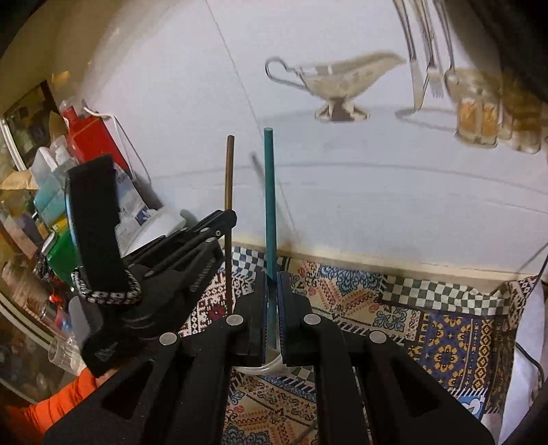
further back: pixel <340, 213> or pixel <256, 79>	pixel <340, 213>
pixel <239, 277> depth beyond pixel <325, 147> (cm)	19.2
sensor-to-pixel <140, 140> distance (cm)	34.4
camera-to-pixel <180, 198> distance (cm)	43.4
